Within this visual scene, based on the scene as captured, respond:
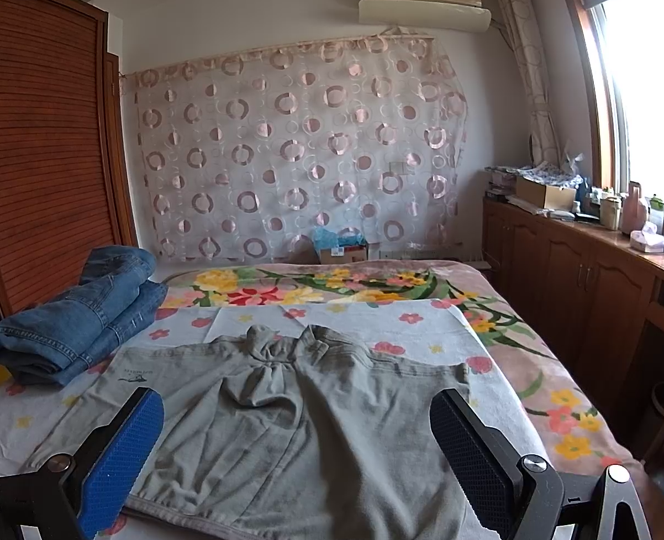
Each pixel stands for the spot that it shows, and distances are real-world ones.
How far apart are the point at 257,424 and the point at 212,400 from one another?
0.147 feet

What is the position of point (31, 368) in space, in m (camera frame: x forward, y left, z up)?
(0.253, 0.305, -0.093)

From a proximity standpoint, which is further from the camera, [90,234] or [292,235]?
[292,235]

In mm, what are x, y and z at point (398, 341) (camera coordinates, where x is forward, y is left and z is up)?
(321, -62, -66)

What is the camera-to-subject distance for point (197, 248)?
223.9 centimetres

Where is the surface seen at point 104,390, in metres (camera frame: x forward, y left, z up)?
(0.245, 0.195, -0.101)

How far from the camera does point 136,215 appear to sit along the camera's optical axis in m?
2.205

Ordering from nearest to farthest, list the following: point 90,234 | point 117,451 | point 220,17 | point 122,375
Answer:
point 117,451 < point 122,375 < point 90,234 < point 220,17

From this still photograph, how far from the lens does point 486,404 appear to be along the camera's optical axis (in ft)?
0.729

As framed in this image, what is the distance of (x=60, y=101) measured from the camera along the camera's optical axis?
0.875 metres

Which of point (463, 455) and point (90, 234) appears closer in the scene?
point (463, 455)

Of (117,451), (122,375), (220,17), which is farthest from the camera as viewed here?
(220,17)

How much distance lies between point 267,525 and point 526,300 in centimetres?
185.5

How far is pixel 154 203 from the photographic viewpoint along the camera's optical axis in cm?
217.9

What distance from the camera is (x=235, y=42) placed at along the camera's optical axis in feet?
6.229

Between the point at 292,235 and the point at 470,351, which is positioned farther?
the point at 292,235

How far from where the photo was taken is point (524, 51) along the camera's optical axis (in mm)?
1555

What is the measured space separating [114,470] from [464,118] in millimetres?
2333

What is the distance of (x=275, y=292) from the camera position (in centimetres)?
117.1

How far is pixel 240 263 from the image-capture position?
224.8 cm

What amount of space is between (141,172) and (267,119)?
94.6cm

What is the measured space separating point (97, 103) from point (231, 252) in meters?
1.320

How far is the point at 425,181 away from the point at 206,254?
1.482m
